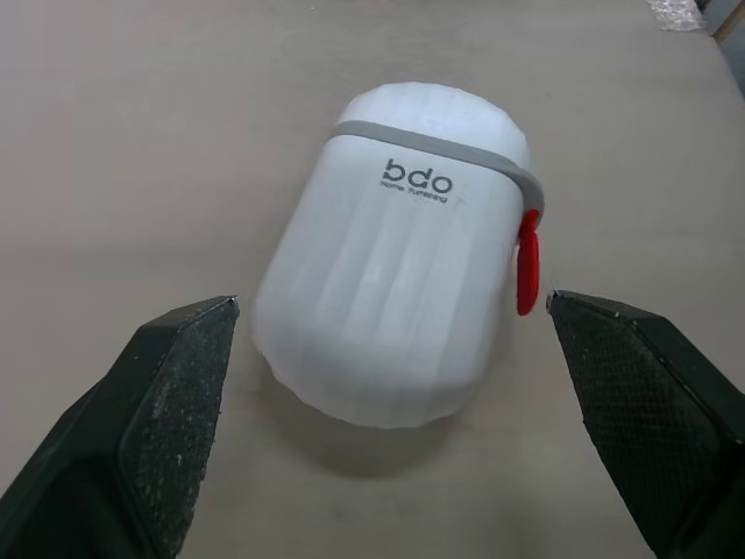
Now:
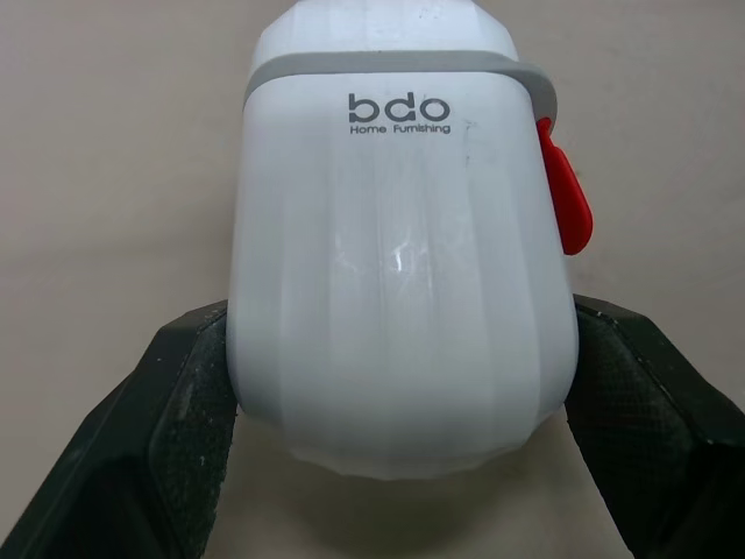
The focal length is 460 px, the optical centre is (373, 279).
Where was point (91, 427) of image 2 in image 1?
on the gripper
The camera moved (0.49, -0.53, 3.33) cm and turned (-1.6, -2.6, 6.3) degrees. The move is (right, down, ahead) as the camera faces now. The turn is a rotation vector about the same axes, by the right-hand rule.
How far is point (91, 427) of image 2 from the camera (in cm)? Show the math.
Match in image 1: it moves with the camera, so can't triangulate
Depth ~ 5.8 cm
